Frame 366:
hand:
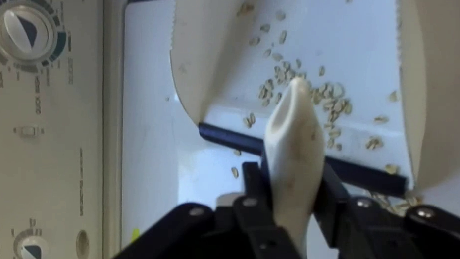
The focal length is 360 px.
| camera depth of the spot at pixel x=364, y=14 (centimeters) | 25.3 |
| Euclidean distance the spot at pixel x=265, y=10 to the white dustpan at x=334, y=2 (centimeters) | 6.2 |
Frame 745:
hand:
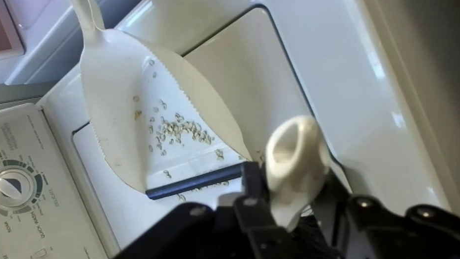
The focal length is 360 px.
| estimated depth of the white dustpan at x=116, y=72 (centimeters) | 47.1 |
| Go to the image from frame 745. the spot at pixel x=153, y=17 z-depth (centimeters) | 45.8 |
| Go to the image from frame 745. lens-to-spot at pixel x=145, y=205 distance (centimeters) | 54.7 |
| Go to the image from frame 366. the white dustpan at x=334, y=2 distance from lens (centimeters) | 27.1 |
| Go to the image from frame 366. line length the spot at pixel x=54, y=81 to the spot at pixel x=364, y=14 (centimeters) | 38.4 |
